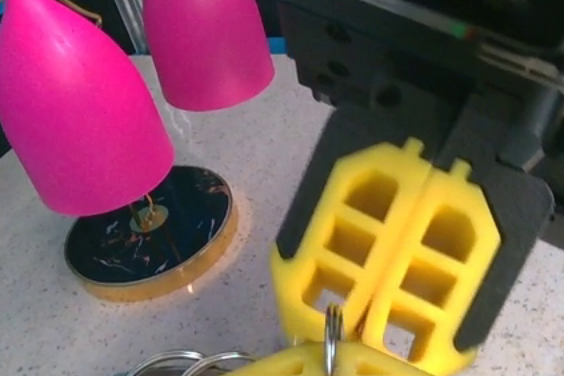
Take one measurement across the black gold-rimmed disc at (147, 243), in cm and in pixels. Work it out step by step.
Physical size ≈ 14.0 cm
Endpoints: (82, 279), (231, 199)
Apparent size = √((231 − 82)² + (279 − 199)²) = 169 px
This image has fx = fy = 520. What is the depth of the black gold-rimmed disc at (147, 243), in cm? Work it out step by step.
Depth = focal length × physical size / apparent size = 520 × 14.0 / 169 = 43.1 cm
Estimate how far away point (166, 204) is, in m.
0.481
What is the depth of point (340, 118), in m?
0.119
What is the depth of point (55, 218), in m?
0.527
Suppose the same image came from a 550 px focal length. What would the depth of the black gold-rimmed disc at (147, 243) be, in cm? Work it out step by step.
Depth = focal length × physical size / apparent size = 550 × 14.0 / 169 = 45.6 cm
